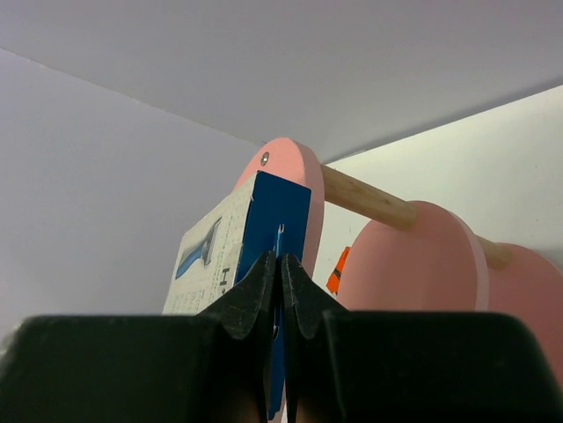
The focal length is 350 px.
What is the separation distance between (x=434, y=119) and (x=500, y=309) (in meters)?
0.350

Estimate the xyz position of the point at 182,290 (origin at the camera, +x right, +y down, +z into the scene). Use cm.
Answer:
(-7.3, 6.0, 26.0)

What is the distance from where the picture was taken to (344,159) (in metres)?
0.870

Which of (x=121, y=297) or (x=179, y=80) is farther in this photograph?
(x=121, y=297)

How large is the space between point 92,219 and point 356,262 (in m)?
0.602

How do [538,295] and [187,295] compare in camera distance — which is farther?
[538,295]

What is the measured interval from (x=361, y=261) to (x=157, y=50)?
498 mm

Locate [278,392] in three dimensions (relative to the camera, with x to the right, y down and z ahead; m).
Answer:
(-0.001, 0.079, 0.150)

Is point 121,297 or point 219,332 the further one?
point 121,297

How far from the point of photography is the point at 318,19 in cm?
45.1

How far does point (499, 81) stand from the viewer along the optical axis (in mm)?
484

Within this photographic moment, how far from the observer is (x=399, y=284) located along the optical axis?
342 mm

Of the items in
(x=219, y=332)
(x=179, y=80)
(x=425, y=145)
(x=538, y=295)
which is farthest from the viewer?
(x=179, y=80)

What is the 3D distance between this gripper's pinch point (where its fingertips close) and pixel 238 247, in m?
0.025

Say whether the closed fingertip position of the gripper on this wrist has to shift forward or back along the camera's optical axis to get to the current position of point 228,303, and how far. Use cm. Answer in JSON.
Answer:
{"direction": "back", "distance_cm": 6.2}

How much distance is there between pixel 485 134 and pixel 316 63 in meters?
0.284

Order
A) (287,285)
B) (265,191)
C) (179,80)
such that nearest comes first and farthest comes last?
(287,285)
(265,191)
(179,80)

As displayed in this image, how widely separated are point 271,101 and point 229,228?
540mm

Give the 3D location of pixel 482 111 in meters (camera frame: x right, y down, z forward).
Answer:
(0.326, -0.159, 0.552)

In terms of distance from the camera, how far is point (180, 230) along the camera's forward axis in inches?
32.51

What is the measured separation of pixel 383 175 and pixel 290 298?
2.186ft

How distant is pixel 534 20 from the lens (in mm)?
383

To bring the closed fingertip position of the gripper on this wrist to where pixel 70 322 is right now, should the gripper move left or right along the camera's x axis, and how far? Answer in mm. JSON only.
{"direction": "left", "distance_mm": 18}

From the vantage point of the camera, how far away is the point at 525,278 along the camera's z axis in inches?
15.49

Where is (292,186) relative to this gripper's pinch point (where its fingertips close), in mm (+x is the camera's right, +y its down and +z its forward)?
(10, -31, 32)

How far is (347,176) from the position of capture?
0.317m

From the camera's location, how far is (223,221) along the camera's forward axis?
0.712 feet
